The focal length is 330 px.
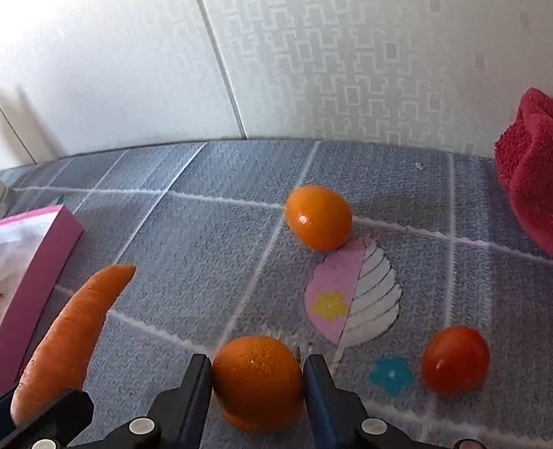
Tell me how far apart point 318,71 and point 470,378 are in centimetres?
22.0

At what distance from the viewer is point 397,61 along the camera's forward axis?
0.666 ft

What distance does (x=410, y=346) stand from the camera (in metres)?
0.14

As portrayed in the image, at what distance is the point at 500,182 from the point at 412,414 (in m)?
0.17

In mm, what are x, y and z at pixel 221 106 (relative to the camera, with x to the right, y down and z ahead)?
(-48, -108, 284)

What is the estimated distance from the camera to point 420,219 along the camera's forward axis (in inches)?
7.44

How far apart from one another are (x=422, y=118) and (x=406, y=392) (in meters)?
0.19

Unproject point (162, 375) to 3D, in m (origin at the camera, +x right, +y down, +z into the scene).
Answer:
(-0.058, 0.075, 0.148)

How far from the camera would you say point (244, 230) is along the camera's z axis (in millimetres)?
209

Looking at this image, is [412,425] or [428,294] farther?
[428,294]

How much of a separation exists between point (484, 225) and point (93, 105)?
385 millimetres

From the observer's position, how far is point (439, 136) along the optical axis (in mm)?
231

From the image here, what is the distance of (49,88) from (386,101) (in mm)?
370

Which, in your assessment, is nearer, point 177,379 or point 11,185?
point 177,379

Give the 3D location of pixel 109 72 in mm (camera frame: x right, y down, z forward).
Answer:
(-162, -160, 280)

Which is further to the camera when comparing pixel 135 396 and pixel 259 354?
pixel 135 396

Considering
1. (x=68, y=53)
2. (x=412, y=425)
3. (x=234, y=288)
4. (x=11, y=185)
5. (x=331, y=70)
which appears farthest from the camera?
(x=11, y=185)

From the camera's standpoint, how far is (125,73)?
0.28 meters

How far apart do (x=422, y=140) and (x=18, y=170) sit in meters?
0.58

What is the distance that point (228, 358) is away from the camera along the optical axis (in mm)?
114

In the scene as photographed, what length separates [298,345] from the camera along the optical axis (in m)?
0.15

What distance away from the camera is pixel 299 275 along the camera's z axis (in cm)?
17.7

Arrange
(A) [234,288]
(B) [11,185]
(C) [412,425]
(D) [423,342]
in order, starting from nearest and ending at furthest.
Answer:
(C) [412,425] < (D) [423,342] < (A) [234,288] < (B) [11,185]
